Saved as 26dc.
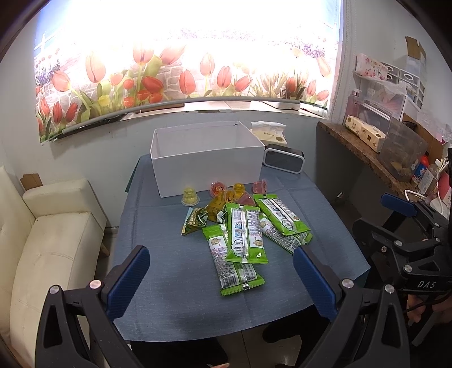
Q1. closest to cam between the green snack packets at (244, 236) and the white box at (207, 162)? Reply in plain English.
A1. In the comparison between the green snack packets at (244, 236) and the white box at (207, 162), the closer to the camera is the green snack packets.

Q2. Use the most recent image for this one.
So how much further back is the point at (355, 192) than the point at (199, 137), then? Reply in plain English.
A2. Along the viewing axis, the point at (355, 192) lies beyond the point at (199, 137) by 61.0 cm.

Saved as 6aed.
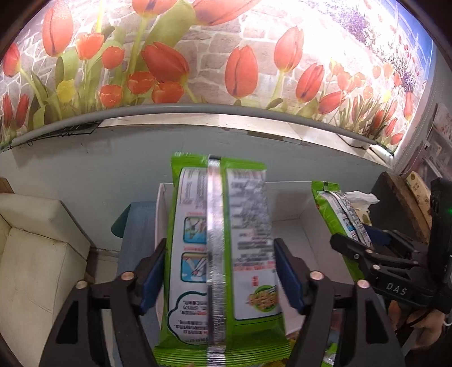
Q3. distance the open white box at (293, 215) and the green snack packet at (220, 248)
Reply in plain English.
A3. Taking depth into account, the open white box at (293, 215) and the green snack packet at (220, 248) are 29.4 cm apart.

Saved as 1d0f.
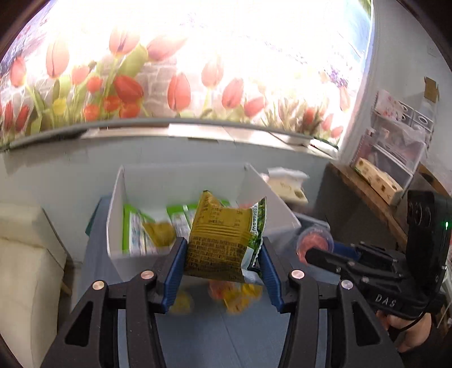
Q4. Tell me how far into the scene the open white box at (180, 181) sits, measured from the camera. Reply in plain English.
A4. From the viewpoint of this photo, the open white box at (180, 181) is 36.7 cm away.

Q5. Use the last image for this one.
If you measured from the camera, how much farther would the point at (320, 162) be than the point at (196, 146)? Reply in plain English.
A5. The point at (320, 162) sits deeper in the scene than the point at (196, 146), by 17.6 cm.

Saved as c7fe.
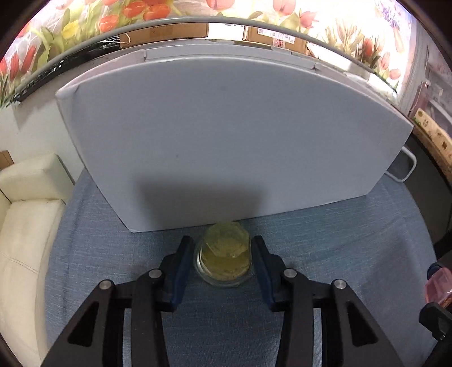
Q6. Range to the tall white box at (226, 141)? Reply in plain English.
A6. The camera sees the tall white box at (226, 141) at a depth of 7.8 cm.

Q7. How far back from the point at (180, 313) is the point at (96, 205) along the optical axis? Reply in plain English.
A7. The range offset of the point at (96, 205) beyond the point at (180, 313) is 4.5 cm.

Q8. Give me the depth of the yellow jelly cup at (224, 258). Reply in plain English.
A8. Measured from the camera, the yellow jelly cup at (224, 258) is 10.6 cm away.

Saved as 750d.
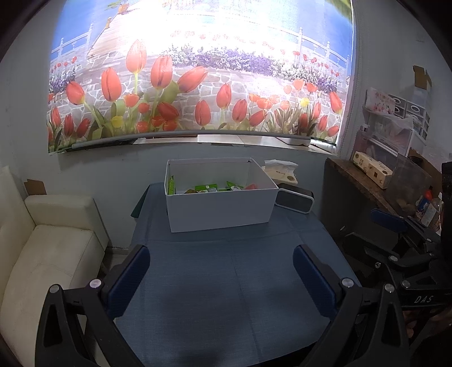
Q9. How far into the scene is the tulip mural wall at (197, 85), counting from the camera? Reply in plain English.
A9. Looking through the camera, the tulip mural wall at (197, 85) is about 52.7 cm away.

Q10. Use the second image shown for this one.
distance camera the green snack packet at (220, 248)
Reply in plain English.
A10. The range from the camera to the green snack packet at (220, 248) is 9.3 cm.

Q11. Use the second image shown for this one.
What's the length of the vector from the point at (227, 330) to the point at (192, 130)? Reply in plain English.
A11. Taking depth into account, the point at (227, 330) and the point at (192, 130) are 34.2 cm apart.

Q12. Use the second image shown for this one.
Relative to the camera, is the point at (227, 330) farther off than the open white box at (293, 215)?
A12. No

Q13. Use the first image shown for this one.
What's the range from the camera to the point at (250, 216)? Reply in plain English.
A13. Relative to the camera, the point at (250, 216) sits at a depth of 36.9 cm.

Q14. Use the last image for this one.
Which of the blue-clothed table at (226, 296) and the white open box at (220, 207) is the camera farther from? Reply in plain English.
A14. In terms of distance to the camera, between the blue-clothed table at (226, 296) and the white open box at (220, 207) the larger belongs to the white open box.

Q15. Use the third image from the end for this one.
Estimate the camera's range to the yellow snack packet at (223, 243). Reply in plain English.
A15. The range from the camera to the yellow snack packet at (223, 243) is 10.3 cm.

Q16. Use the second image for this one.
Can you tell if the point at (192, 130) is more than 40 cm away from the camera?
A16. No

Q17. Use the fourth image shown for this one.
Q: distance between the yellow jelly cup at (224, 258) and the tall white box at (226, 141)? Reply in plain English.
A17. In the real scene, the yellow jelly cup at (224, 258) and the tall white box at (226, 141) are separated by 7.2 cm, point to point.

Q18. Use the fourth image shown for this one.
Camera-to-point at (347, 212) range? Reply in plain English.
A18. Looking through the camera, the point at (347, 212) is about 15.9 cm away.

